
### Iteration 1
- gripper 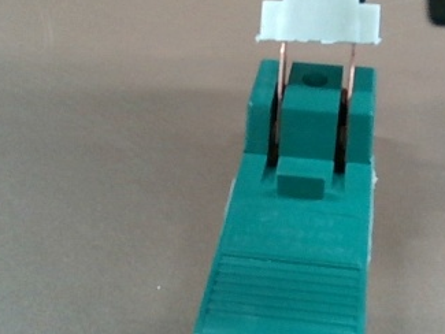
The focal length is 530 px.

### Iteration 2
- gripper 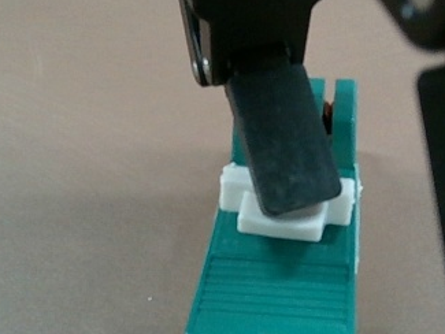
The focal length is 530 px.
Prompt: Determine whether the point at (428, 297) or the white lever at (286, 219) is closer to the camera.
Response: Should be the white lever at (286, 219).

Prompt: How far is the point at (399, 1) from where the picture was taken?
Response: It's roughly 2.5in from the lens.

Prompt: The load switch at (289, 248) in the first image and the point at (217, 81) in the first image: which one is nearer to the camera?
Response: The load switch at (289, 248) in the first image is nearer the lens.

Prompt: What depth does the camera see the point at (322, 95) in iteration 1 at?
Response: That's 6.8in.

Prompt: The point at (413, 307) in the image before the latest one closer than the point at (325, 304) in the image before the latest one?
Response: No.

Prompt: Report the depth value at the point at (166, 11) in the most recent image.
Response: About 14.8in from the camera.

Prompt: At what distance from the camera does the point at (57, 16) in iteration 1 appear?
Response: Maybe 13.0in.

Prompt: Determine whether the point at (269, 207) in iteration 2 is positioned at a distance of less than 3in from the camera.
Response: No.

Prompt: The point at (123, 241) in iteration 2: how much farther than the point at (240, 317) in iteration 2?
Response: That's about 2.7in.

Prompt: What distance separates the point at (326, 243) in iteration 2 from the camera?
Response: 6.0in or so.

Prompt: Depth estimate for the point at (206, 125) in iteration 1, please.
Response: Approximately 9.6in.

